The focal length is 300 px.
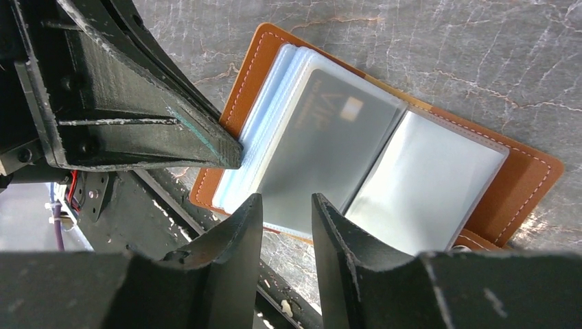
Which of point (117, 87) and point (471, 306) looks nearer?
point (471, 306)

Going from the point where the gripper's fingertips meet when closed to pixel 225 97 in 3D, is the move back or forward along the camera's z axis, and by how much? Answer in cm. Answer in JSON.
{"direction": "forward", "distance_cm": 8.4}

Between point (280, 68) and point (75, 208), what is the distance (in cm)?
35.2

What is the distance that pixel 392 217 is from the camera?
151 millimetres

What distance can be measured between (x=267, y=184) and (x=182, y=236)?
14.8 cm

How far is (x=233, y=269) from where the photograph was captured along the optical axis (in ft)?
0.238

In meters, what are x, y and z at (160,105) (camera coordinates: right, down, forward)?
(-0.059, -0.028, 0.135)

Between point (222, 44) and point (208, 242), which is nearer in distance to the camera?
point (208, 242)

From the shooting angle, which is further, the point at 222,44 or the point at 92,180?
the point at 92,180

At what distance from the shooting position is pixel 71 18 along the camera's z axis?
11.7 centimetres

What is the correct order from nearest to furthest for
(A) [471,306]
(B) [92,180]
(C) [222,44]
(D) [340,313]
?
(A) [471,306]
(D) [340,313]
(C) [222,44]
(B) [92,180]

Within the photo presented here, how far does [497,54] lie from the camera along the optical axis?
13.6 cm

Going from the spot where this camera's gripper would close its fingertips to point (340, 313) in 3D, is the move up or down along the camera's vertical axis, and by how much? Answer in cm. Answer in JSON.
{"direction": "down", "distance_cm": 1.8}

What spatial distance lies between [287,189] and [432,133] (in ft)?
0.247

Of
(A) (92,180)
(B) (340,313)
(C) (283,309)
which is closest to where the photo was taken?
(B) (340,313)

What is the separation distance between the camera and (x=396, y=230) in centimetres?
15.0

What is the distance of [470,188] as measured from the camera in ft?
0.410

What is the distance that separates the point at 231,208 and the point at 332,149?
2.40 inches

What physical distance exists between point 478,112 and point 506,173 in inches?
1.24

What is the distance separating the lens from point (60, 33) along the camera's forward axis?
121 millimetres

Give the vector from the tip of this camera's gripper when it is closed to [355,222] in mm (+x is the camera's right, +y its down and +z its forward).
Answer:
(38, 14, 13)

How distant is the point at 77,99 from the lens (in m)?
0.134

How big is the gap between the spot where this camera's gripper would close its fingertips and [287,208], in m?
0.012

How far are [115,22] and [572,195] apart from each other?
0.680 feet

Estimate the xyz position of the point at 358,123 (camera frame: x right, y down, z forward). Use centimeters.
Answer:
(3.5, -2.1, 14.9)

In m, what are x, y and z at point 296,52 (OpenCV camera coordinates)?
(0.003, -0.051, 0.133)

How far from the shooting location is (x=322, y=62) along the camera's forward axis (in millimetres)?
134
